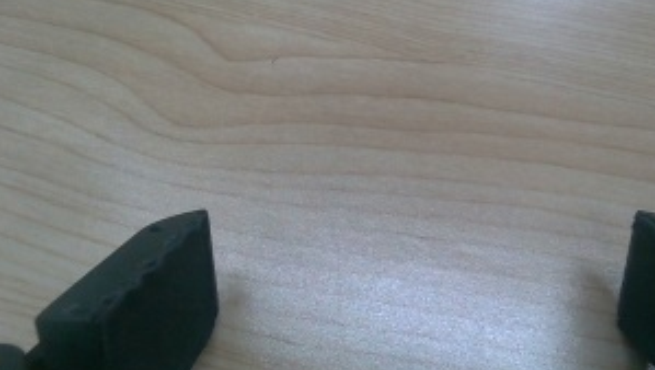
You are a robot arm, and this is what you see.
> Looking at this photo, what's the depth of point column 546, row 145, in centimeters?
11.7 cm
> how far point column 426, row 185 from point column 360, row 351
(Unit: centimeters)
4.2 cm
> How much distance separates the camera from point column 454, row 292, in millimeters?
101 mm
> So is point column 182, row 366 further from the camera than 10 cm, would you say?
no
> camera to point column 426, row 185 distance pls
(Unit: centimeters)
11.4 cm
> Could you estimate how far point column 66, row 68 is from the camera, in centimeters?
14.3 cm
